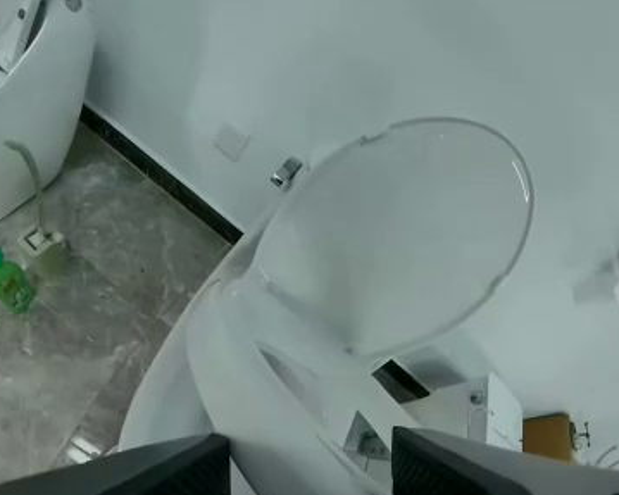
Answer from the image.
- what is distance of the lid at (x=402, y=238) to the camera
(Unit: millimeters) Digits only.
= 367
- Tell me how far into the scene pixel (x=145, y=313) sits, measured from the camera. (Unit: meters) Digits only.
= 0.659
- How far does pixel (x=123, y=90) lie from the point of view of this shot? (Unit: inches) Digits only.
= 28.8
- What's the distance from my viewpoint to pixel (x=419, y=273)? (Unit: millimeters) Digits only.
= 382
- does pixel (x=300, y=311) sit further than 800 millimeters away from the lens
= no
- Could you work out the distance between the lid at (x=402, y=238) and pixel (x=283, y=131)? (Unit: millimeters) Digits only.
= 452
